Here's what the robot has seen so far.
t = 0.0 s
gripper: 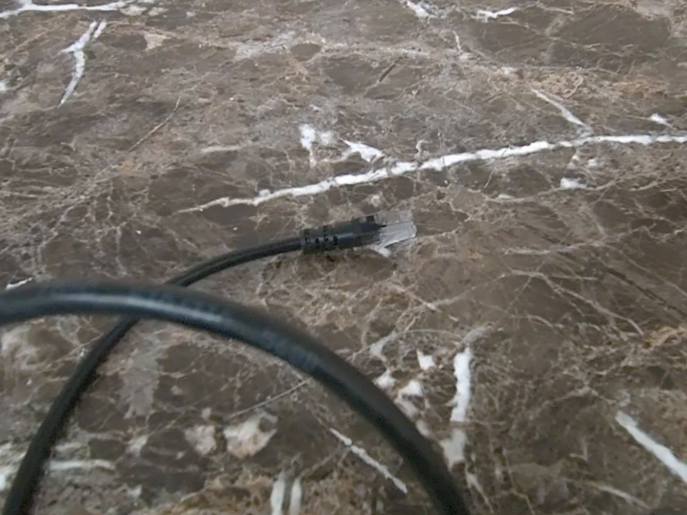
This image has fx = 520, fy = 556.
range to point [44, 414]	0.179 metres
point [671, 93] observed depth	0.260 metres
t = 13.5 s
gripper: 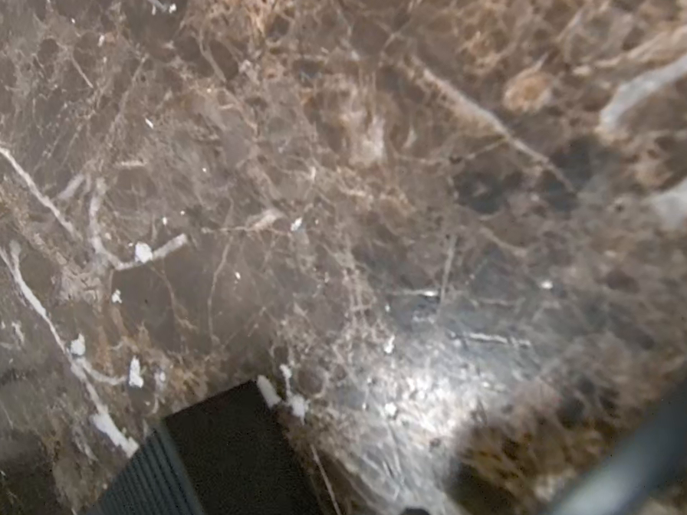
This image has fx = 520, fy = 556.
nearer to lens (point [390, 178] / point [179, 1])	Point [390, 178]
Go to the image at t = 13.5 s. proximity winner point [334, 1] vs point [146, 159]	Point [334, 1]
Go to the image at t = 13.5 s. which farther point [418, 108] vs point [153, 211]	Point [153, 211]
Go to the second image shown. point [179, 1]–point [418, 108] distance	0.087 metres
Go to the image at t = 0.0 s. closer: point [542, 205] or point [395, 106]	Point [542, 205]
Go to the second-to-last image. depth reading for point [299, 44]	0.293 metres
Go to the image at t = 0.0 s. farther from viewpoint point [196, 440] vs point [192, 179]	Point [192, 179]
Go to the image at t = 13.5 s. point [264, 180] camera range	0.134 metres
